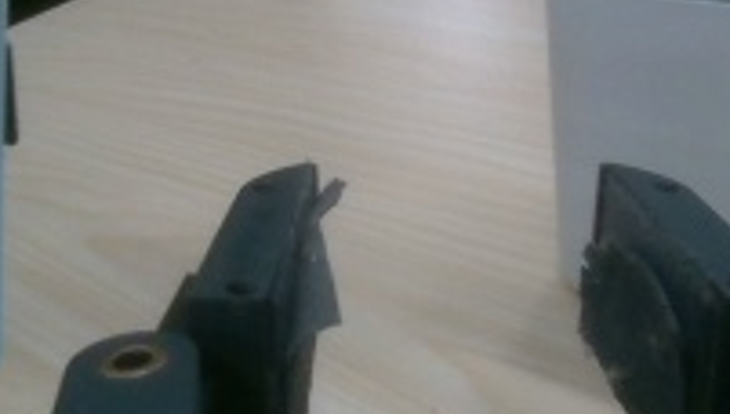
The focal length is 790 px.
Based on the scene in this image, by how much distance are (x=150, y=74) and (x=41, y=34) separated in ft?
0.411

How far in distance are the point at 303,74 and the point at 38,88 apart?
158 millimetres

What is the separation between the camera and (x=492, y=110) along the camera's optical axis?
0.368 m

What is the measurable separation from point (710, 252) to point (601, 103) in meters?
0.142

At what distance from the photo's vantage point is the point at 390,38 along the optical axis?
1.484 feet

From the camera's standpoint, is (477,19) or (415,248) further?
(477,19)

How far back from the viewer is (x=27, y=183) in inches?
14.63

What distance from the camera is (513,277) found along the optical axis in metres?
0.274

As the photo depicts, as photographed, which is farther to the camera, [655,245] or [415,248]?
[415,248]

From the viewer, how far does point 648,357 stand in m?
0.084

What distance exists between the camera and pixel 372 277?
28.4 centimetres

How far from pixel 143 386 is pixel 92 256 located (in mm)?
271

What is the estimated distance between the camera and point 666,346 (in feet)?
0.261

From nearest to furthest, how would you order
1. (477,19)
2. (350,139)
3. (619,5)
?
(619,5) < (350,139) < (477,19)

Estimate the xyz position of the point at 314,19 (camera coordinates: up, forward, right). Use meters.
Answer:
(0.117, 0.488, -0.031)

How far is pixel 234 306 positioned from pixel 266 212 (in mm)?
18

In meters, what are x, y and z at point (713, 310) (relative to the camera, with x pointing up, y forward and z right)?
(-0.010, 0.072, 0.032)

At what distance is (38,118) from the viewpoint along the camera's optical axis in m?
0.428

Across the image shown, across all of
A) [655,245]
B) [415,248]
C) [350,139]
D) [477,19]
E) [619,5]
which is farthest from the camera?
[477,19]

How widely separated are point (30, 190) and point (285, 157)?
11.8 centimetres

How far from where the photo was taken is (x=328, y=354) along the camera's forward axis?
10.09 inches

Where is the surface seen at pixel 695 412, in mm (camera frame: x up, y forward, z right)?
(-20, 76, 32)

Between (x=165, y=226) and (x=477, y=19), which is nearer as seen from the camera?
(x=165, y=226)
